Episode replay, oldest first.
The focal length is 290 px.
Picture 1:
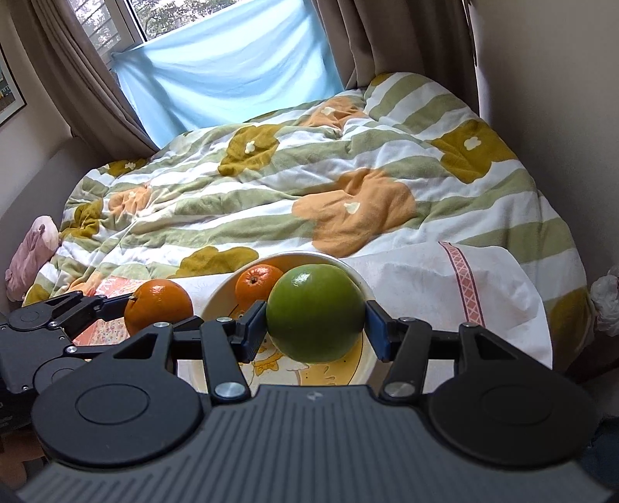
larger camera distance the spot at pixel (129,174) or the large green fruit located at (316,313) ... the spot at pixel (129,174)
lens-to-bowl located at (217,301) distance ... 31 centimetres
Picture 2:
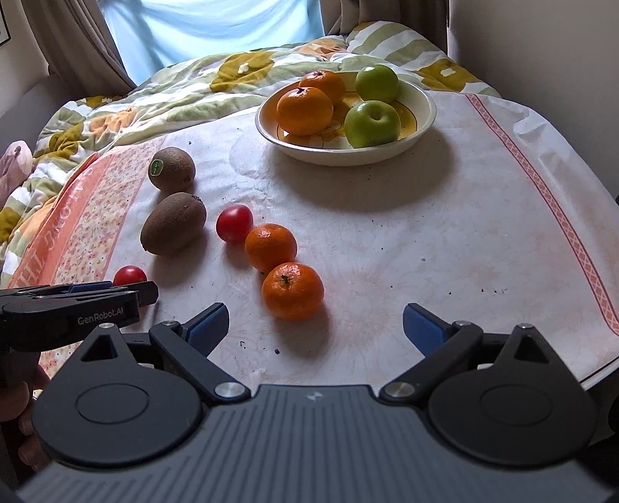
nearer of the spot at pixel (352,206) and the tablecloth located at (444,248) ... the tablecloth located at (444,248)
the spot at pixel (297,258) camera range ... 22 centimetres
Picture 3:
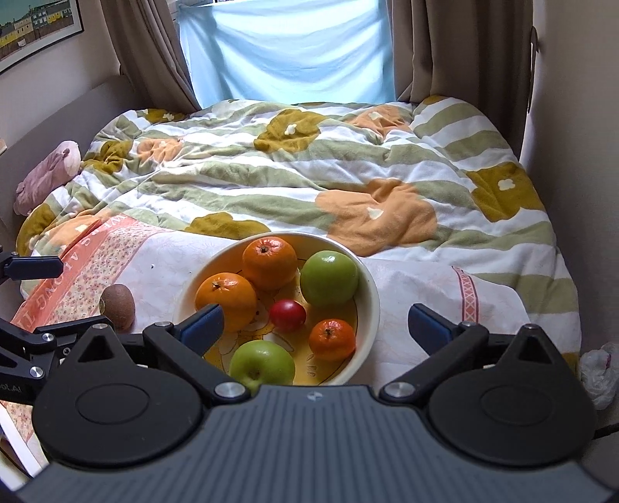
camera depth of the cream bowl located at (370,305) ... 25 centimetres
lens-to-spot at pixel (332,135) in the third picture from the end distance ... 85 centimetres
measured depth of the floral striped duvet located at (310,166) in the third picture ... 79 centimetres
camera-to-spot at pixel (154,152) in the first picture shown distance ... 143 centimetres
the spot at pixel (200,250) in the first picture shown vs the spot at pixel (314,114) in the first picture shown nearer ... the spot at pixel (200,250) in the first picture shown
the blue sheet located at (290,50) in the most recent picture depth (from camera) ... 123 centimetres
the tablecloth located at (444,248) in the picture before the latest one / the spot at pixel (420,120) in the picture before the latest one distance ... 16 centimetres
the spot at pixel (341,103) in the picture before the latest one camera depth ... 34 centimetres
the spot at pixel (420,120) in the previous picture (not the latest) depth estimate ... 28 centimetres
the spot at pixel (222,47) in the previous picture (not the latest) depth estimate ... 124 centimetres
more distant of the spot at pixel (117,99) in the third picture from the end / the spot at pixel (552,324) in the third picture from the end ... the spot at pixel (117,99) in the third picture from the end
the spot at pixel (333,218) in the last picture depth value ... 63 centimetres
